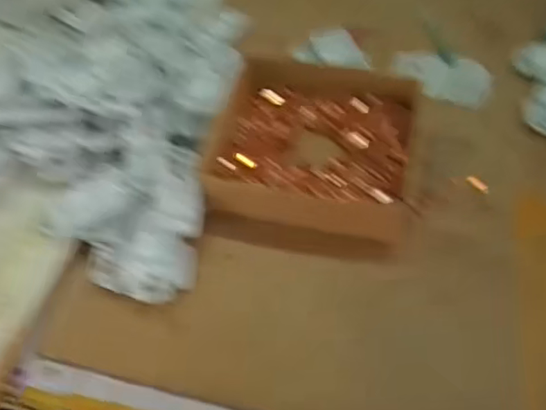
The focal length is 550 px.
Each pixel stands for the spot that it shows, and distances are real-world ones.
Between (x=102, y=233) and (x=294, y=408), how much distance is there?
27.2 centimetres

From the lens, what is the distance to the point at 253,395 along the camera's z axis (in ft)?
1.988

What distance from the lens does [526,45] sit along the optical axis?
25.13 inches

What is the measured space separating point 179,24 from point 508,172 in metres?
0.448

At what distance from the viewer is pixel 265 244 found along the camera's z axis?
602 millimetres

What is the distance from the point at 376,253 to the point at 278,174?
133 millimetres

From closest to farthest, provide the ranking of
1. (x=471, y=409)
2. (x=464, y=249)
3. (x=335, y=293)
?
(x=471, y=409), (x=464, y=249), (x=335, y=293)

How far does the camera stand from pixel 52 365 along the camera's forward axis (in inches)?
20.78

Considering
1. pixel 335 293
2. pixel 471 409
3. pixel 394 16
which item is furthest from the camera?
pixel 394 16

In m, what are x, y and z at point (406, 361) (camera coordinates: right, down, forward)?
(0.126, 0.148, 0.519)

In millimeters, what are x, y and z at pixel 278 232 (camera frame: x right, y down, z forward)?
(6, 29, 592)

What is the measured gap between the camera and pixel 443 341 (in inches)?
19.46

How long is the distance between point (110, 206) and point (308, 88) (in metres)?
0.257

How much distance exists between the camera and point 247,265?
0.615 meters

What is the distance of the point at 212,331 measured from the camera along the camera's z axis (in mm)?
626

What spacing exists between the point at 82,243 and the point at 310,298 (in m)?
0.245

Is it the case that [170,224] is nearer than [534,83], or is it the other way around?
[170,224]

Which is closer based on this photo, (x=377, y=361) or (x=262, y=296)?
(x=377, y=361)

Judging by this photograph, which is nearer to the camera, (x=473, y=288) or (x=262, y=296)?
(x=473, y=288)

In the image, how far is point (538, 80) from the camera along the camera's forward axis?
1.990ft

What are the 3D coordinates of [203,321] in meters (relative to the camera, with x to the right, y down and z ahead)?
(-0.079, 0.132, 0.627)

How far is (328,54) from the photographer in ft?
2.153

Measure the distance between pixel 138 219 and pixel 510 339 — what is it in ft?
1.164
